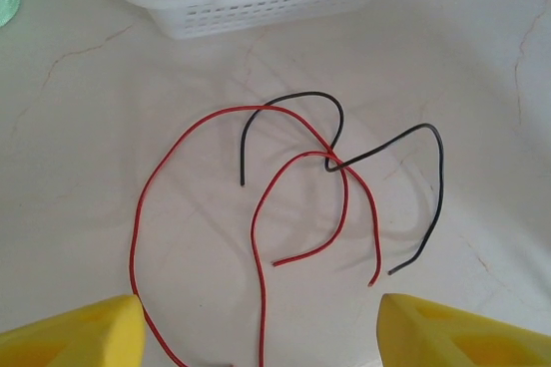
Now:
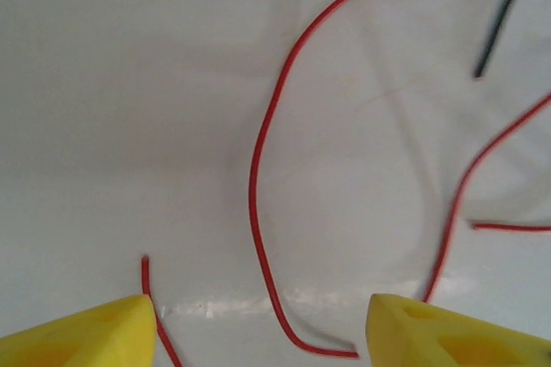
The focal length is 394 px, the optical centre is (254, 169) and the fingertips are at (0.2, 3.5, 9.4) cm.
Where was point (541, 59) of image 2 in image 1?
[272, 166]
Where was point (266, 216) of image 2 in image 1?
[148, 297]
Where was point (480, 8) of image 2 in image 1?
[231, 152]
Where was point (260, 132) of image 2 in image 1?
[130, 249]
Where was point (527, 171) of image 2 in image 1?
[290, 223]
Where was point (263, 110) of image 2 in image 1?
[130, 238]
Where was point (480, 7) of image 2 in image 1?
[230, 151]
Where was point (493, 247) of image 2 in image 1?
[292, 272]
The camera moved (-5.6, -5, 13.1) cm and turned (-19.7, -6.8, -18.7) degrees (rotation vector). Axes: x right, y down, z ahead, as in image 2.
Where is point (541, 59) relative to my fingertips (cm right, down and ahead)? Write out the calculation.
Same point in image 1: (272, 166)
Lens distortion: small
Without the rotation = (272, 166) rotated by (19.7, 6.8, 18.7) degrees = (345, 41)
Disparity in x = 345 - 541 = -196 px
Pixels from centre = 345 - 254 = 91 px
Depth = (focal length * move right - pixels from centre * move ahead) / disparity = (394 * (-5.6) - 91 * 13.1) / (-196) = (-2206.4 - 1192.1) / (-196) = -3398.5 / (-196) = 17.3 cm
Right of the camera: about 12.8 cm
Down from the camera: about -4.9 cm
From the fingertips = (right, down, depth) - fingertips = (12.8, -4.9, 17.3) - (0.2, 3.5, 9.4) = (12.6, -8.4, 7.9) cm
Between the fingers? no
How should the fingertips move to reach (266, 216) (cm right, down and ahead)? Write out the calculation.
Same point in image 1: (148, 297)
Lens distortion: small
Without the rotation = (148, 297) rotated by (19.7, 6.8, 18.7) degrees = (188, 128)
Disparity in y = 128 - 216 = -88 px
Pixels from centre = 128 - 169 = -41 px
Depth = (focal length * move down - pixels from centre * move ahead) / disparity = (394 * (-5) - (-41) * 13.1) / (-88) = (-1970 - (-537.1)) / (-88) = -1432.9 / (-88) = 16.3 cm
Right of the camera = (x - centre x) * depth / focal length = (266 - 254) * 16.3 / 394 = 0.5 cm
Down from the camera = (y - centre y) * depth / focal length = (216 - 169) * 16.3 / 394 = 1.9 cm
From the fingertips = (right, down, depth) - fingertips = (0.5, 1.9, 16.3) - (0.2, 3.5, 9.4) = (0.3, -1.6, 6.9) cm
Between the fingers? no
